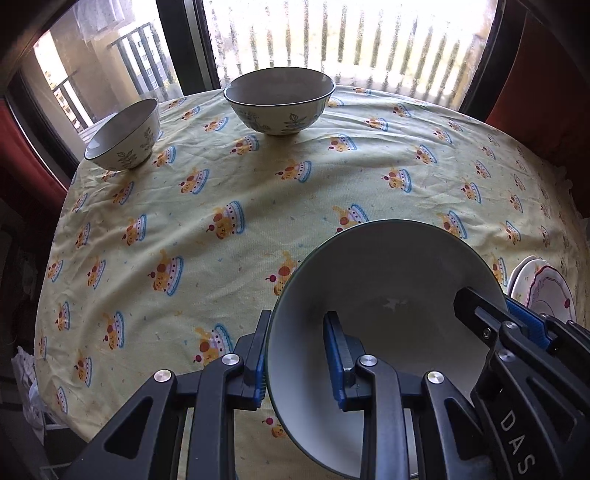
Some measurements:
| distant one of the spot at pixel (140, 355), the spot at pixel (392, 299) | the spot at pixel (140, 355) |
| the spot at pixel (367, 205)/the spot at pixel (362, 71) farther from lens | the spot at pixel (362, 71) |
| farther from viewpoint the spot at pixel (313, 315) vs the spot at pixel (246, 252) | the spot at pixel (246, 252) |
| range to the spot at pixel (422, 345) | 11.7 cm |
